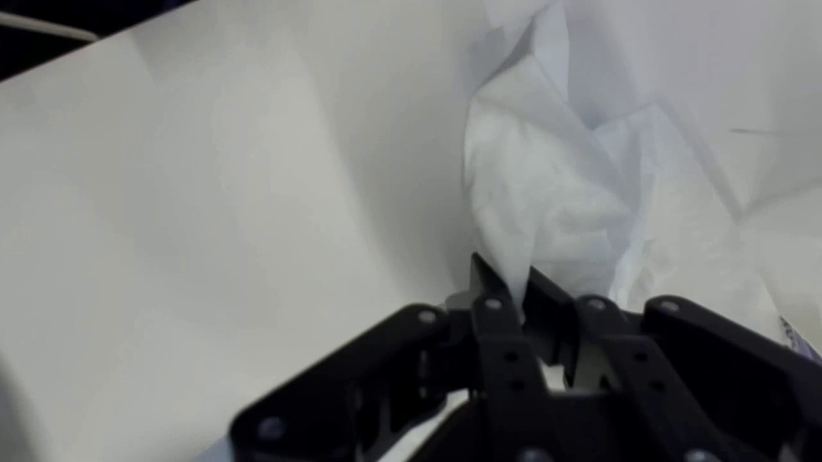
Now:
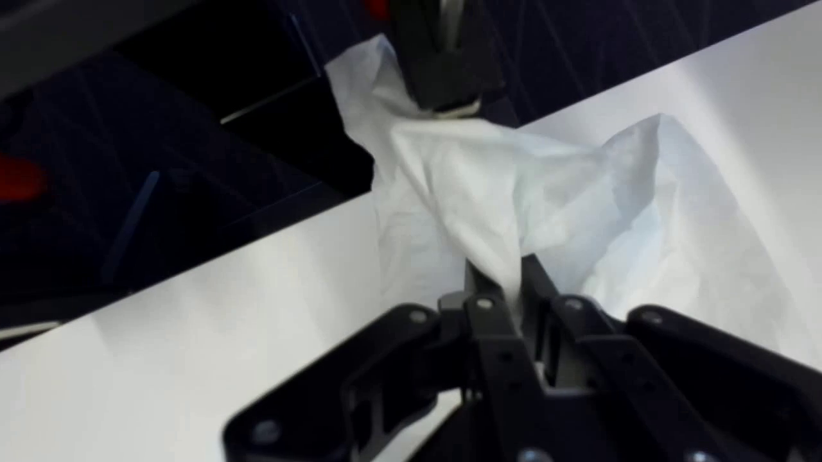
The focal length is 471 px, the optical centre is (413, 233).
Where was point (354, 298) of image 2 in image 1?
[405, 31]
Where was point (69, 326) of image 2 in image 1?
[108, 39]
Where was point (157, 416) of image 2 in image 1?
[201, 141]
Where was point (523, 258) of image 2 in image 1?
moved
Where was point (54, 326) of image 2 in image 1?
[93, 37]
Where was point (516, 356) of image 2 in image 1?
on the gripper
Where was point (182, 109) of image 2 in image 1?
out of view
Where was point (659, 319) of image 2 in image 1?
on the gripper
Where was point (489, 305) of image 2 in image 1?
on the gripper
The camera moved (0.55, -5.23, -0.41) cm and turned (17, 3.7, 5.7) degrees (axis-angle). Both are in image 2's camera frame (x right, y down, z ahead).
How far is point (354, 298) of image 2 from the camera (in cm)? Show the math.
In image 1: (405, 31)
Lens distortion: small
With the camera's turn undone = (405, 31) rotated by (-17, -3.7, -5.7) degrees = (364, 184)
Parallax in y = 184 - 298 = -114 px
Pixels from centre = 184 - 233 = -49 px
Depth = (focal length × move down - pixels from centre × move ahead) / parallax = (471 × (-5.23) - (-49) × (-0.41)) / (-114) = (-2463.33 - 20.09) / (-114) = -2483.42 / (-114) = 21.8 cm
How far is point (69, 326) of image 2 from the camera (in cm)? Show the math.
In image 1: (108, 39)
Lens distortion: small
With the camera's turn undone = (108, 39) rotated by (-17, -3.7, -5.7) degrees = (74, 215)
Parallax in y = 215 - 326 = -111 px
Pixels from centre = 215 - 233 = -18 px
Depth = (focal length × move down - pixels from centre × move ahead) / parallax = (471 × (-5.23) - (-18) × (-0.41)) / (-111) = (-2463.33 - 7.38) / (-111) = -2470.71 / (-111) = 22.3 cm
